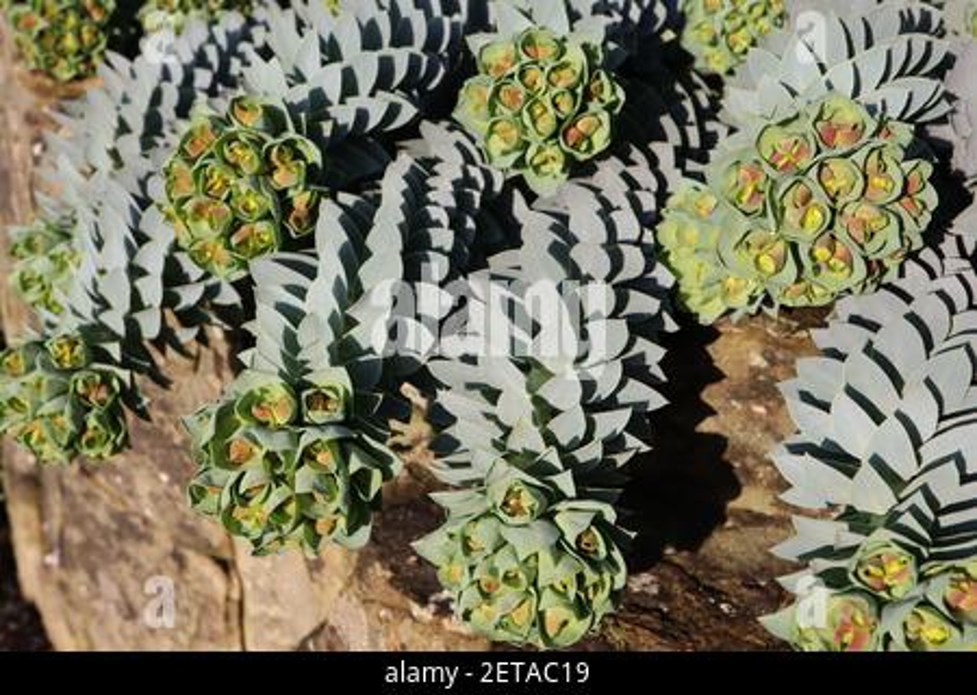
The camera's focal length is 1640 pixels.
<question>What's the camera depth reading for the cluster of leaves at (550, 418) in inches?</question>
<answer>By my estimate, the cluster of leaves at (550, 418) is 20.3 inches from the camera.</answer>
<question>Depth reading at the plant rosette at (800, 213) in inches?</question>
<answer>The plant rosette at (800, 213) has a depth from the camera of 19.6 inches.</answer>
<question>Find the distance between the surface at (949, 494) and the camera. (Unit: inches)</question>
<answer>The camera is separated from the surface at (949, 494) by 18.6 inches.</answer>
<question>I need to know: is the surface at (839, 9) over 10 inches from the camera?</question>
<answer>Yes.</answer>
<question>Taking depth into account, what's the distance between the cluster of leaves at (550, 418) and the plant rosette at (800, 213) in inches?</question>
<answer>The distance from the cluster of leaves at (550, 418) to the plant rosette at (800, 213) is 3.9 inches.</answer>
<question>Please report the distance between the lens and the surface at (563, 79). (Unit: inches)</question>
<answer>The depth at the surface at (563, 79) is 20.9 inches.</answer>
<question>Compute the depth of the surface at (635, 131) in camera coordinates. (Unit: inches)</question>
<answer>Seen from the camera, the surface at (635, 131) lies at a depth of 23.2 inches.</answer>
